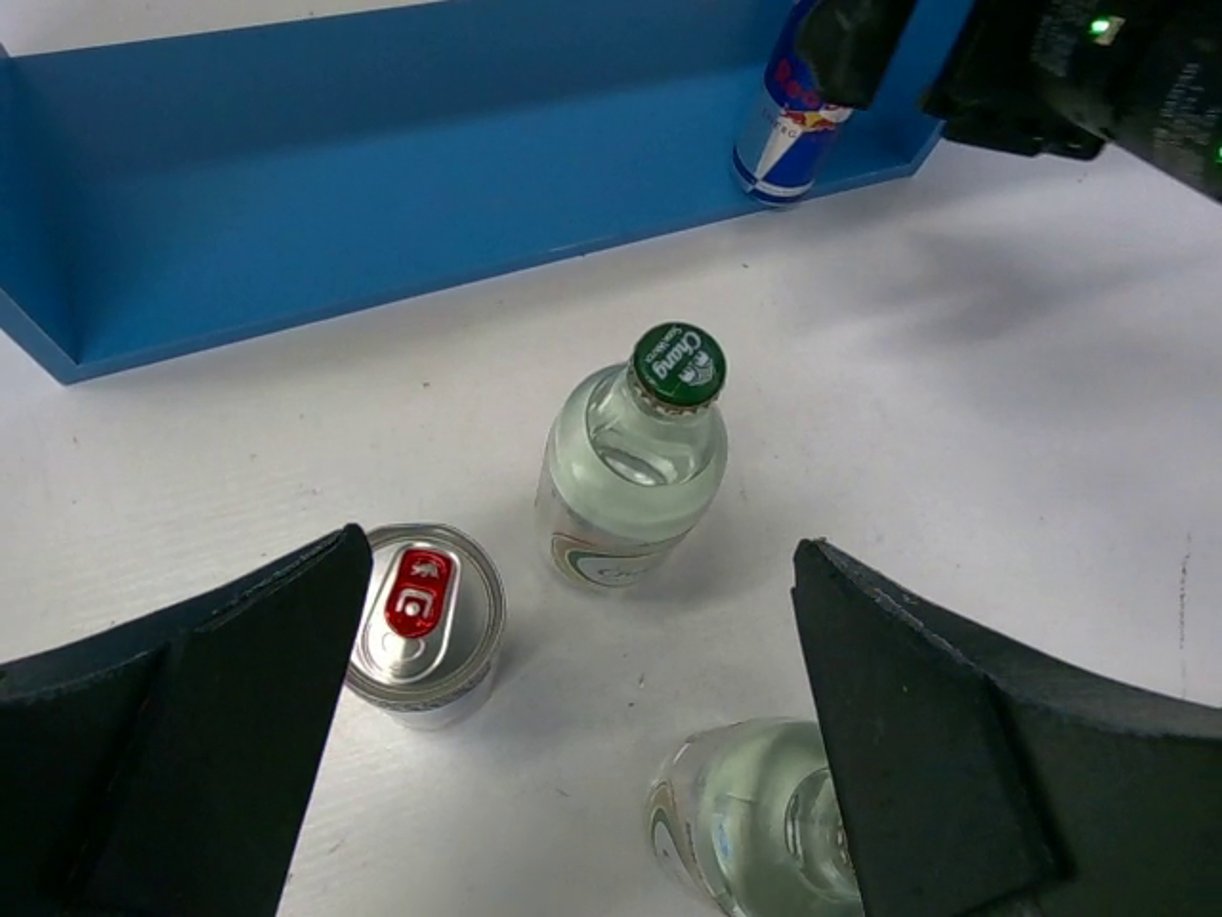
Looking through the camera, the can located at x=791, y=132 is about thirty-nine centimetres away.
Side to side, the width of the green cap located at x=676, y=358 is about three centimetres.
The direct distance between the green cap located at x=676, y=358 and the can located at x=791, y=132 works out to twenty-five centimetres.
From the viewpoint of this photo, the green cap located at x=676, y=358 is twenty-one centimetres away.
